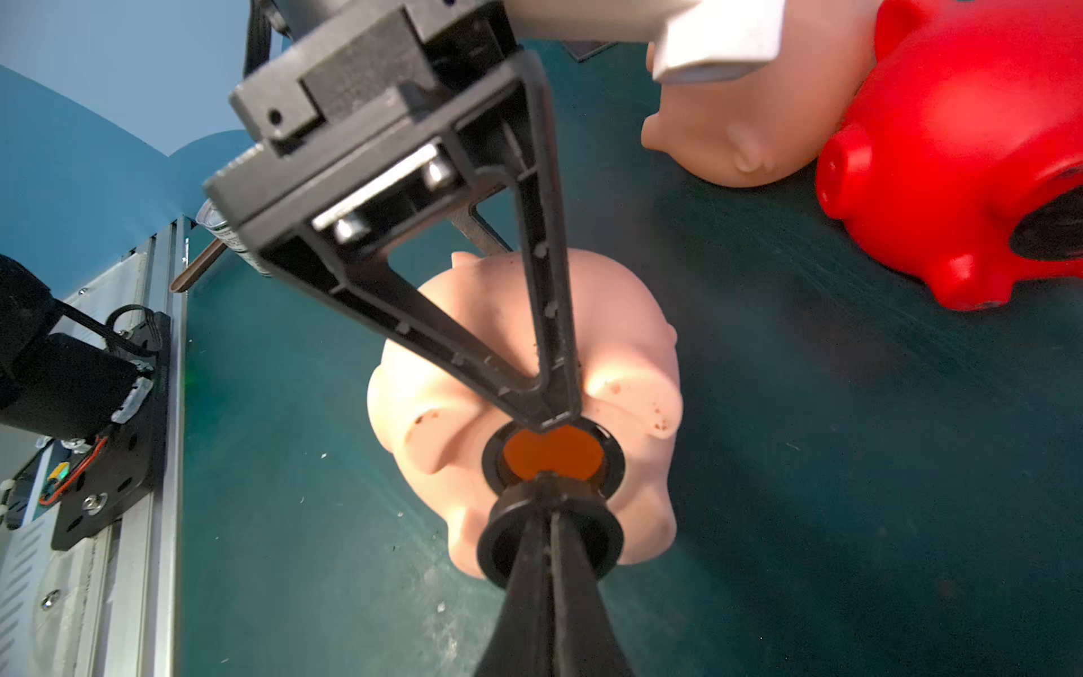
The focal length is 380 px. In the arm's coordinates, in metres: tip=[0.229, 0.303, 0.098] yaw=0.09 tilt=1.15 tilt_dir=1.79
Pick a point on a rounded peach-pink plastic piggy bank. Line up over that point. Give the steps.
Rounded peach-pink plastic piggy bank: pixel (746, 130)
Going straight down, the gripper lands at: (598, 583)
Error right in the image ≈ 0.106 m
Error up in the image ≈ 0.182 m
Image right, in the arm's axes = (cos(yaw), sin(yaw)) = (cos(0.09), sin(0.09)) = (0.996, 0.090)
Image up, in the arm's axes = (-sin(yaw), cos(yaw)) = (-0.090, 0.996)
Move = error right · image right + error up · image up = 0.106 · (0.996, 0.090) + 0.182 · (-0.090, 0.996) = (0.089, 0.191) m
Target = tip + move = (0.229, 0.303) + (0.089, 0.191) = (0.318, 0.494) m
Distance to move = √(0.089² + 0.191²) = 0.211 m
Lined up before moving (within 0.02 m)? 0.211 ≥ 0.02, so no
